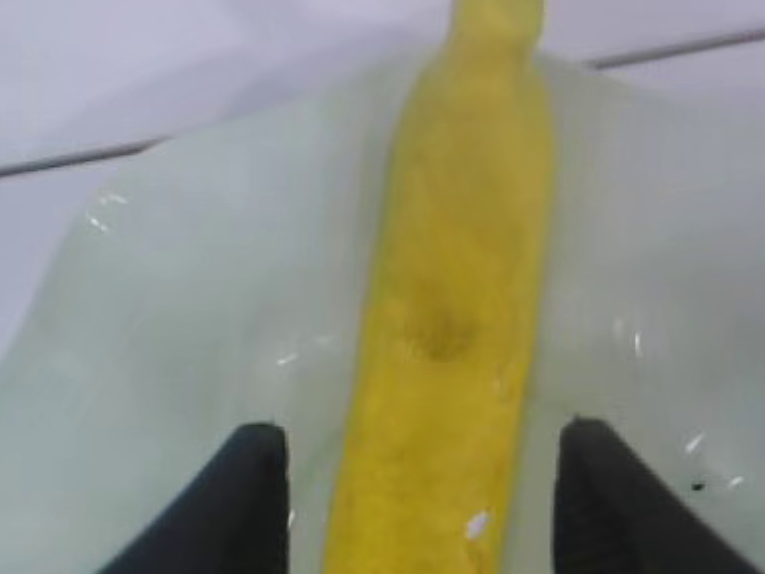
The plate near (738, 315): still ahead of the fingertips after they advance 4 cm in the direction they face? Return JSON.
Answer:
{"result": true}
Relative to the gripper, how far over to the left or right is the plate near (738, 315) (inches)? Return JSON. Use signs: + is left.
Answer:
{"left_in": -2.8}
